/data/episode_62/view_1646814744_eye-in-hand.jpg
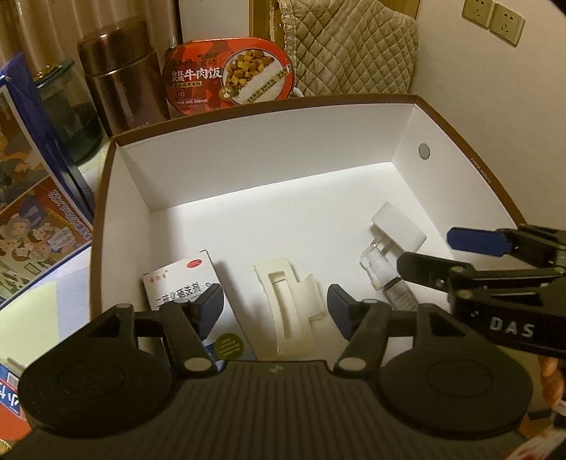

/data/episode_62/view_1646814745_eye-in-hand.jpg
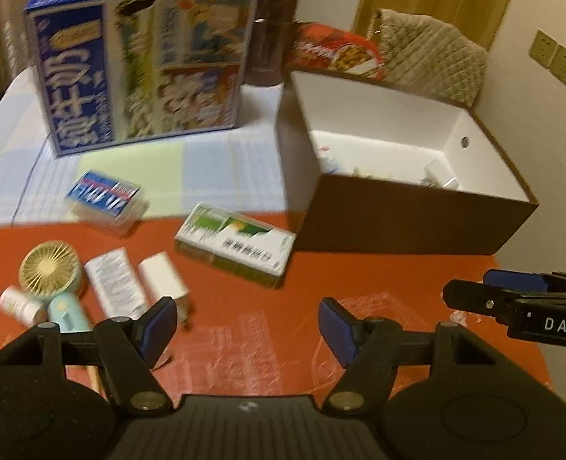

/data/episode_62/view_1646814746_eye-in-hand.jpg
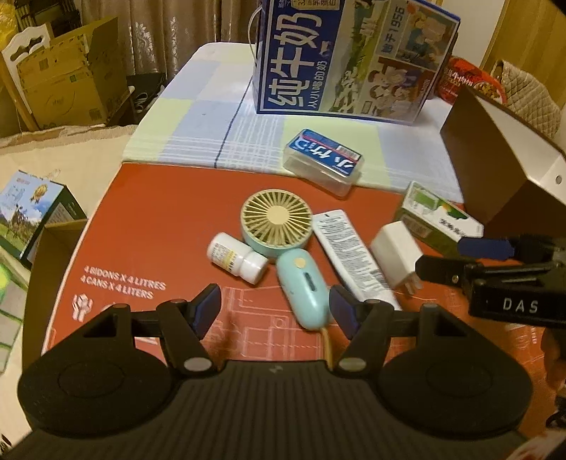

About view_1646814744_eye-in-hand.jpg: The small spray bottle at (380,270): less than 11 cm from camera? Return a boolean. false
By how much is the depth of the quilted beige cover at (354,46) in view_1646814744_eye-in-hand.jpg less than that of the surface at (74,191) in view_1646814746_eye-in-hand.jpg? 12.6 cm
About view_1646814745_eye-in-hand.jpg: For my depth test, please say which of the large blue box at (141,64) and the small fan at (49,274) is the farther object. the large blue box
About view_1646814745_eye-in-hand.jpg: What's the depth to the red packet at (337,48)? 60.9 cm
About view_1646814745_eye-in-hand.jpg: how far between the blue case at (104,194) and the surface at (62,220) 6.8 cm
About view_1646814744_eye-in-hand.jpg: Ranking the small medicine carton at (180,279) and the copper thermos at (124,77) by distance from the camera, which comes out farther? the copper thermos
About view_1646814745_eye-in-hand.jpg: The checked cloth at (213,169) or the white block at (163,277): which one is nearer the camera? the white block
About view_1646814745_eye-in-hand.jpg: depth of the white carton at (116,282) 30.4 cm
